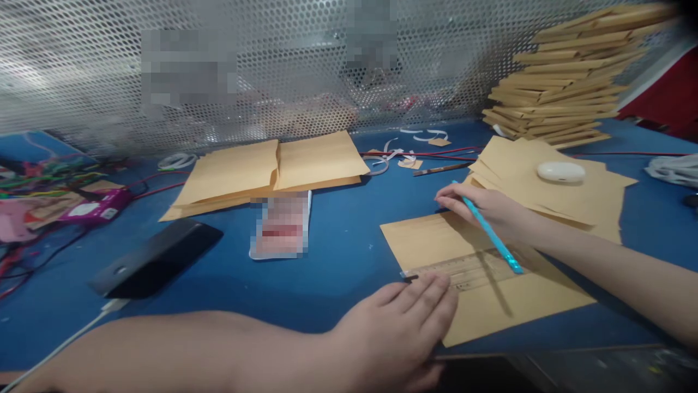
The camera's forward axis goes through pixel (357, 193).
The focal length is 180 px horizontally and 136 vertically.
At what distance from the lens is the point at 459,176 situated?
1.166 feet

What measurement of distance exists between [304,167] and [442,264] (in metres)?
0.367

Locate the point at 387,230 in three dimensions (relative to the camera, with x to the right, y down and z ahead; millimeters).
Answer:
(46, 75, 271)

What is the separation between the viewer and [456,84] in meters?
0.531

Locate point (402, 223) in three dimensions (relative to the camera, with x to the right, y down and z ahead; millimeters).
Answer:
(71, 62, 276)

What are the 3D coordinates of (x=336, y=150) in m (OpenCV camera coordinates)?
(-0.055, -0.153, 0.460)

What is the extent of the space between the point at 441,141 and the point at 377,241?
38.6cm

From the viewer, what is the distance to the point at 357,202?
0.332 m

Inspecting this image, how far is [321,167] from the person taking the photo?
41.2 centimetres

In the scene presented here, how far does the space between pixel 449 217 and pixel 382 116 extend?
1.526 feet

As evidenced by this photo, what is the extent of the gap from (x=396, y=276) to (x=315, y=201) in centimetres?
21.7

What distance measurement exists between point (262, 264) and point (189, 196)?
0.896 feet

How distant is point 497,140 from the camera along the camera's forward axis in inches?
14.64

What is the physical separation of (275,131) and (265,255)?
0.498 meters

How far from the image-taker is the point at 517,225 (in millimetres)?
200

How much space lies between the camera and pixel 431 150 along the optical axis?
43.3 cm

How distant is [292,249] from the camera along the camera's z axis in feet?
0.897

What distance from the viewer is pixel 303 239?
10.83 inches
